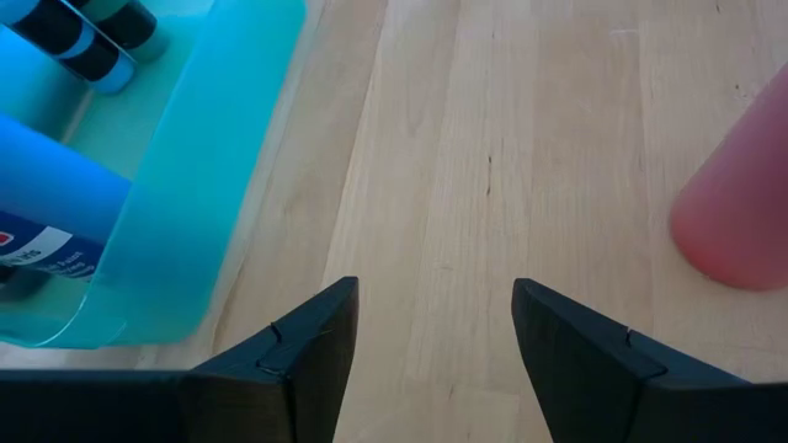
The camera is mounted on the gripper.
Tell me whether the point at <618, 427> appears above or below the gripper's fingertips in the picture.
Below

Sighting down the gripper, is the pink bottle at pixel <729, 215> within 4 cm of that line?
No

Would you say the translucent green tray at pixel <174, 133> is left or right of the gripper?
Left

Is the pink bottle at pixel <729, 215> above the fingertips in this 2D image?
Yes

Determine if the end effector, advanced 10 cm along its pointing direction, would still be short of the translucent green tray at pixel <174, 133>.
No

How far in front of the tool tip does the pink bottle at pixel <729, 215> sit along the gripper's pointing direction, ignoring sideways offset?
0.9 in

